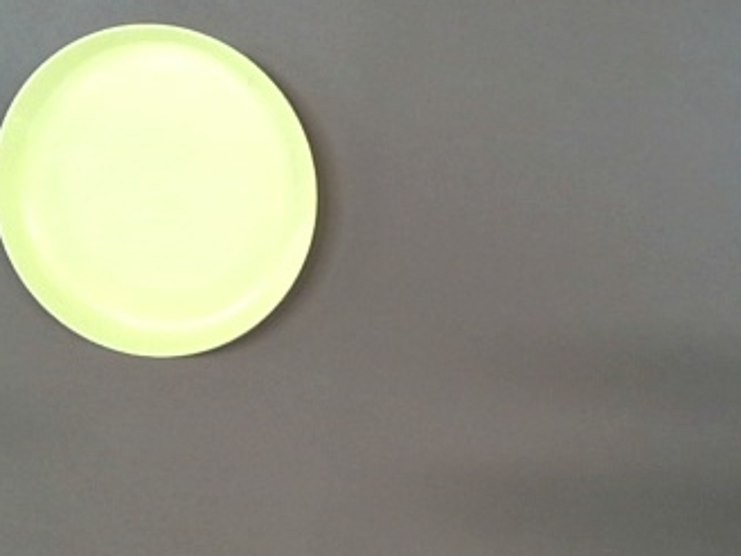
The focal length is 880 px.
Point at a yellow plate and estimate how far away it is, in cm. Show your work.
Location: (152, 154)
Edges: (154, 25), (154, 354)
Span in pixels = 354 - 25 = 329 px
Real span: about 18.5 cm
Depth = focal length * real span / span in pixels = 880 * 18.5 / 329 = 49.5 cm
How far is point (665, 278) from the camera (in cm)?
49.6
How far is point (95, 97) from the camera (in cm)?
49.2
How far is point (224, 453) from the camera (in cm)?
53.9
